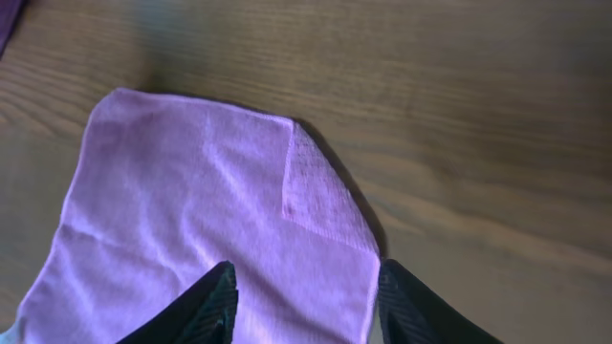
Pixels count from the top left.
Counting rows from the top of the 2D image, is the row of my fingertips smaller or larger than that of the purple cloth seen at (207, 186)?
The row number is larger for the fingertips.

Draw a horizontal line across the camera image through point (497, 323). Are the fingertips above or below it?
The fingertips appear above point (497, 323) in the camera image.

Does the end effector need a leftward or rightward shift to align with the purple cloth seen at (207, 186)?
The purple cloth seen at (207, 186)? left.

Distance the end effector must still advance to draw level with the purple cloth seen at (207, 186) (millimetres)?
The purple cloth seen at (207, 186): 166 mm.

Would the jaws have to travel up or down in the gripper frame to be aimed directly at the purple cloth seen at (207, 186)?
The gripper should go down.

